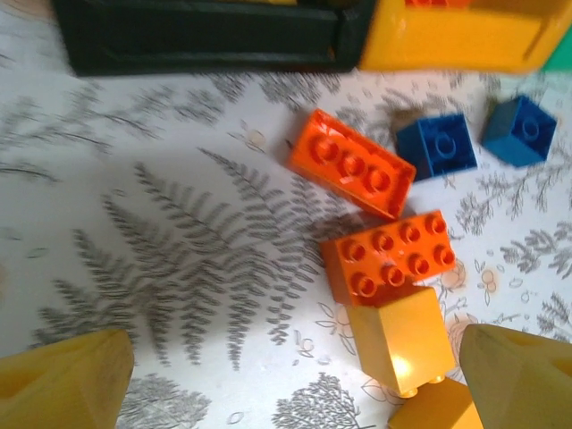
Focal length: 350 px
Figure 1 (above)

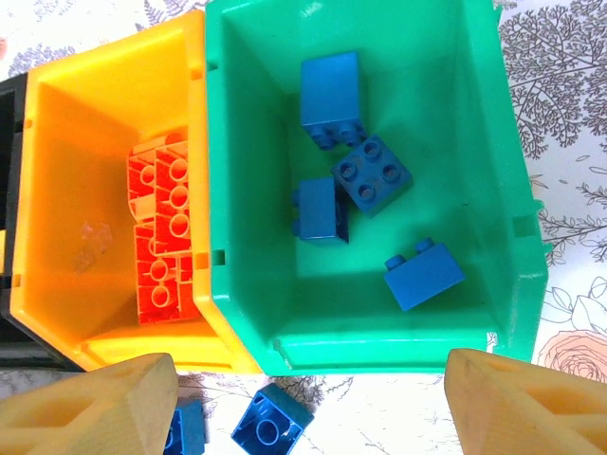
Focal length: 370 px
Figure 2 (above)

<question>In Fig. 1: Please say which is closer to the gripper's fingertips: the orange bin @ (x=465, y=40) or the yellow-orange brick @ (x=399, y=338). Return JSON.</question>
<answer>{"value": "yellow-orange brick"}</answer>
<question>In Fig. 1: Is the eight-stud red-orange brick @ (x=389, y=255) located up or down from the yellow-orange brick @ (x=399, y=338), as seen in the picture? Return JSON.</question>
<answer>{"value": "up"}</answer>
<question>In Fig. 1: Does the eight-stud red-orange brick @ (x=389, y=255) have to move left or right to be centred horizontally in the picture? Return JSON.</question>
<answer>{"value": "left"}</answer>
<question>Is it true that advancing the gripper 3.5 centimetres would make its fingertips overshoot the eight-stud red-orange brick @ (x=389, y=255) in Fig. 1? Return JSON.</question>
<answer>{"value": false}</answer>
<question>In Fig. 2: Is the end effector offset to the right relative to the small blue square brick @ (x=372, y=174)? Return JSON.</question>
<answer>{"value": false}</answer>
